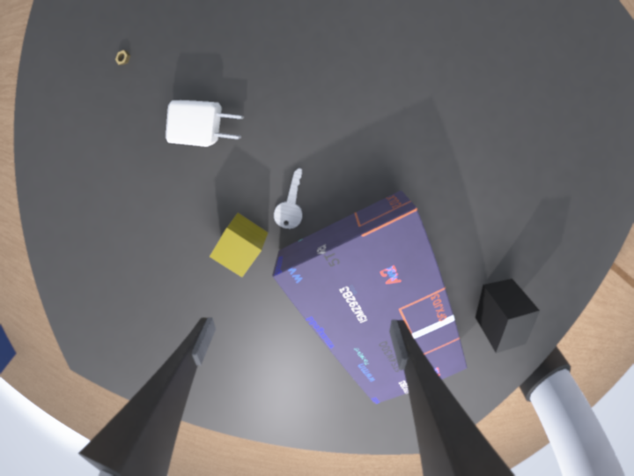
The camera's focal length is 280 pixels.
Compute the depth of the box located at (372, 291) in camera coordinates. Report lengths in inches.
Somewhere near 7.2 inches.
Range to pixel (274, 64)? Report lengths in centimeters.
The depth is 15.1 centimeters.
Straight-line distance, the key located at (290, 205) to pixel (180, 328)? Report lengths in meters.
Just about 0.173 meters.
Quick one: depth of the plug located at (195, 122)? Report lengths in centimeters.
15.0 centimeters from the camera.
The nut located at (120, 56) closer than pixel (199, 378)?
yes
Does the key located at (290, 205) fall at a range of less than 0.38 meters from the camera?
yes
